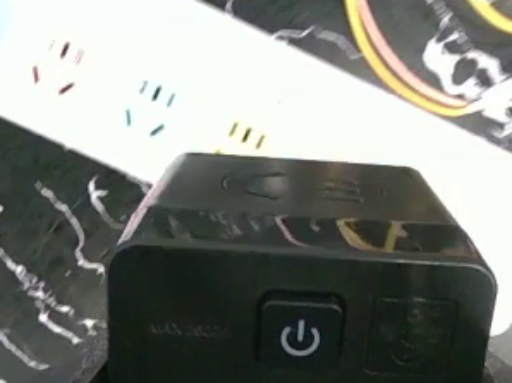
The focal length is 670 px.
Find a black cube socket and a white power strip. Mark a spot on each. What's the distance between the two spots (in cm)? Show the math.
Black cube socket: at (296, 351), depth ≈ 10.1 cm
White power strip: at (18, 19), depth ≈ 27.6 cm
Gap across the image ≈ 16.1 cm
Depth gap = 27.6 − 10.1 = 17.5 cm
Straight-line distance = √(gap across the image² + depth gap²) = √(16.1² + 17.5²) = 23.8 cm
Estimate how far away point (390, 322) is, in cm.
10.0
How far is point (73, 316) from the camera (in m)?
0.322
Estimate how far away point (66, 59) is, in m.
0.279
